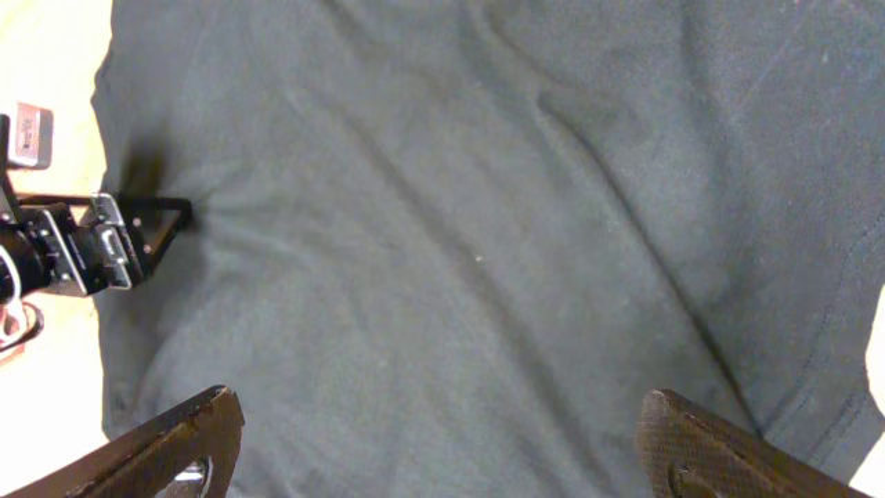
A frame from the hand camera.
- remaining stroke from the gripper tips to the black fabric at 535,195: 176 millimeters
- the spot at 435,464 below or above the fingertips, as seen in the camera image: below
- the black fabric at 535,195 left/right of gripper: right
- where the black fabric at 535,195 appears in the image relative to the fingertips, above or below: above
